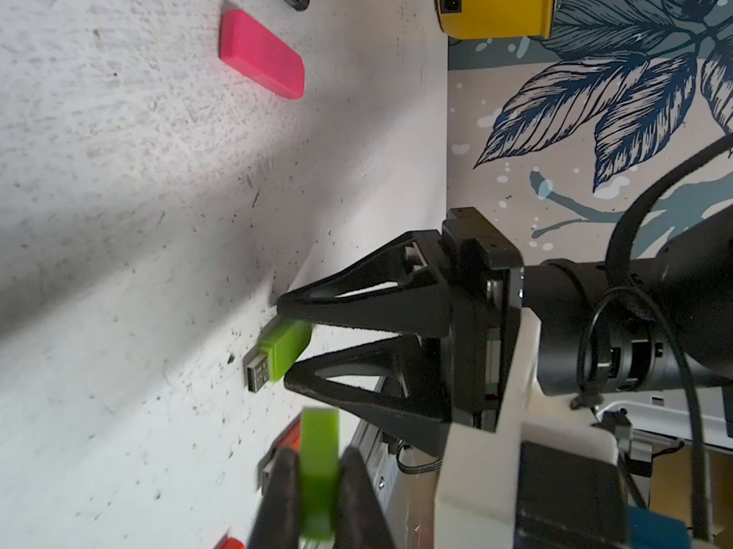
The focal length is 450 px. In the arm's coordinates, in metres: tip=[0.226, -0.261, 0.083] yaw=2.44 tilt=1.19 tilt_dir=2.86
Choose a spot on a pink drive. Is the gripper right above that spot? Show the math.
Pink drive: at (258, 54)
Spot straight below the gripper: (84, 401)
Offset right in the image ≈ 0.073 m
Offset up in the image ≈ 0.102 m
Image right, in the arm's axes = (cos(yaw), sin(yaw)) = (cos(2.44), sin(2.44)) = (-0.764, 0.645)
Image up, in the arm's axes = (-sin(yaw), cos(yaw)) = (-0.645, -0.764)
Move = offset right × image right + offset up × image up = 0.073 × (-0.764, 0.645) + 0.102 × (-0.645, -0.764) = (-0.122, -0.031) m
Target = tip + move = (0.226, -0.261) + (-0.122, -0.031) = (0.104, -0.292) m
Distance to move = √((-0.122)² + (-0.031)²) = 0.126 m
Lined up (within 0.02 m)? 0.126 ≥ 0.02, so no
